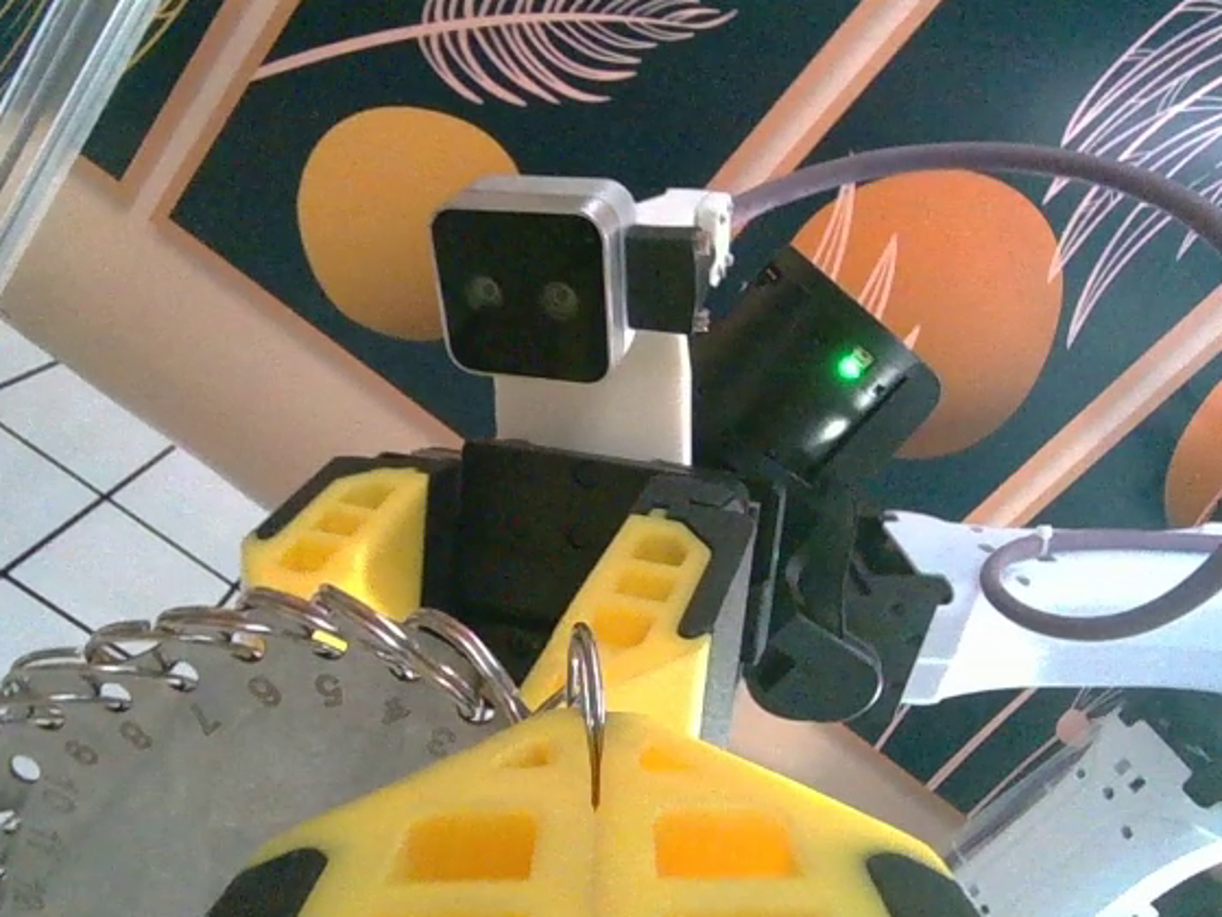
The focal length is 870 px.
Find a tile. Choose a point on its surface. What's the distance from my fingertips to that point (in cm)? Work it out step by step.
Where the fingertips would meet: pixel (589, 758), depth ≈ 9.4 cm
Tile: pixel (49, 407), depth ≈ 58.1 cm
Forward = object depth - fingertip depth = 58.1 - 9.4 = 48.7 cm
Right of the fingertips ≈ -35.9 cm
Down from the fingertips ≈ -5.9 cm
Distance = sqrt(forward^2 + right^2 + down^2) = sqrt(48.7^2 + (-35.9)^2 + (-5.9)^2) = 60.8 cm
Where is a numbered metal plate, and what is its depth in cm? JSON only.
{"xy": [156, 798], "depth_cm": 12.4}
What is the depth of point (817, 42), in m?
0.60
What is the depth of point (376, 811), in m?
0.07
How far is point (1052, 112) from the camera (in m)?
0.61
